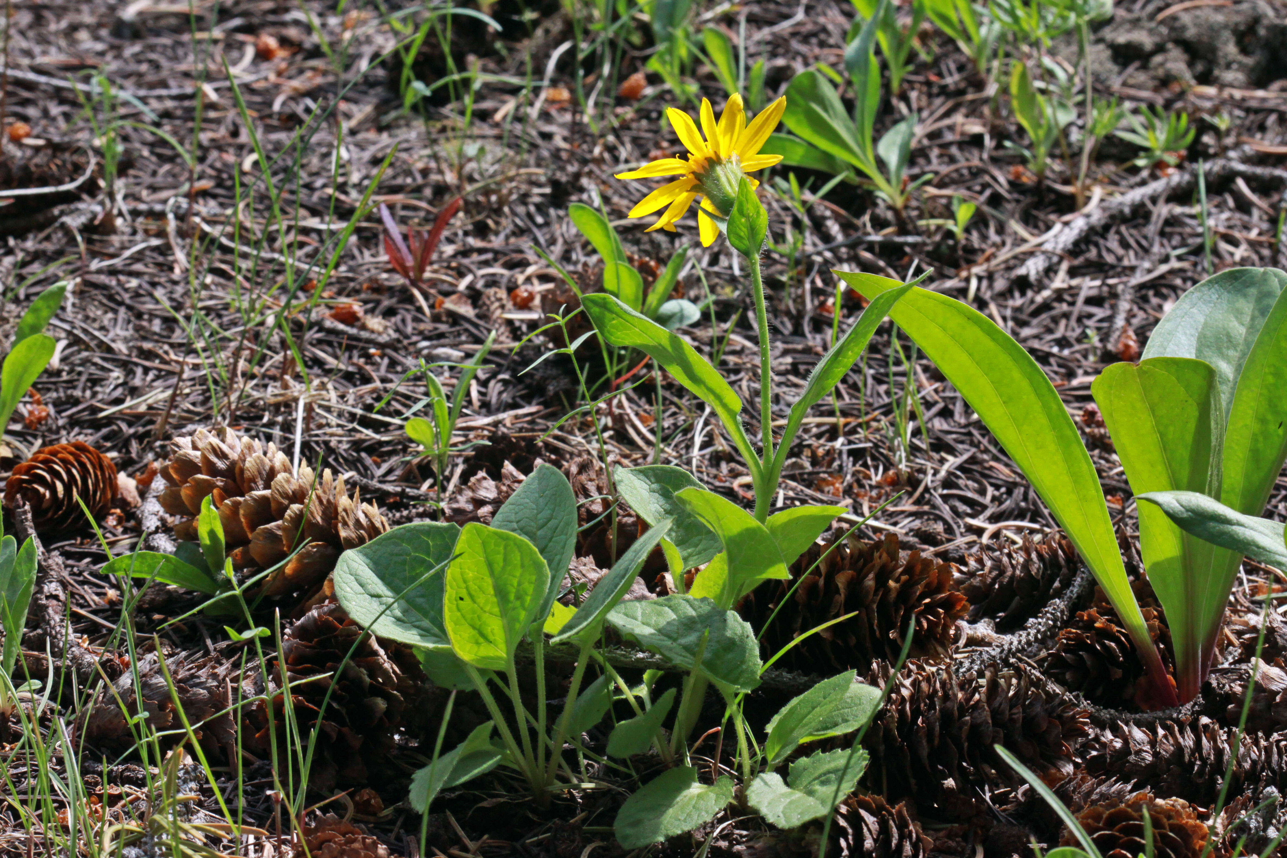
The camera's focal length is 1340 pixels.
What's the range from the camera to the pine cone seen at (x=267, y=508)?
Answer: Somewhere near 41.9 centimeters.
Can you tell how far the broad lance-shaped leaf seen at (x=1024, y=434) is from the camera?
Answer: Around 36.6 centimeters.
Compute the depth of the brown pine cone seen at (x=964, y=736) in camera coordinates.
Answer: Roughly 35.0 centimeters from the viewpoint.
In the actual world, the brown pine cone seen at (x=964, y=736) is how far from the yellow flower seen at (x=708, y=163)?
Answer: Approximately 16.3 centimeters.
